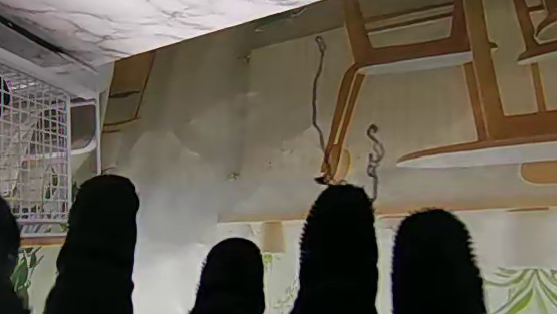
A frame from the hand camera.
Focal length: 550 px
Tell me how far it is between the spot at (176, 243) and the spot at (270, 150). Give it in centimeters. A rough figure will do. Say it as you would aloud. eighteen centimetres
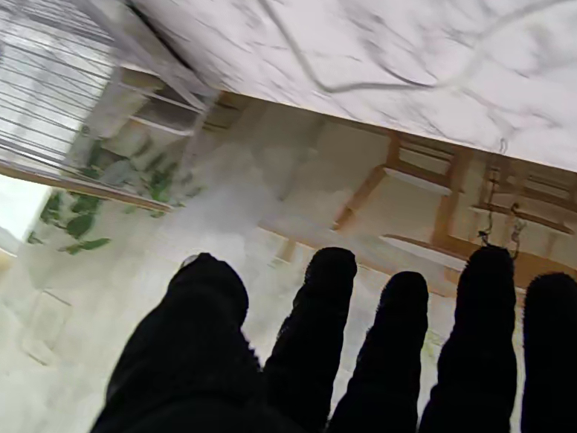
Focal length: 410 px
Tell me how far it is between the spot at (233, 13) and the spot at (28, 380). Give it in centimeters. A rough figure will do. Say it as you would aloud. eighty-six centimetres
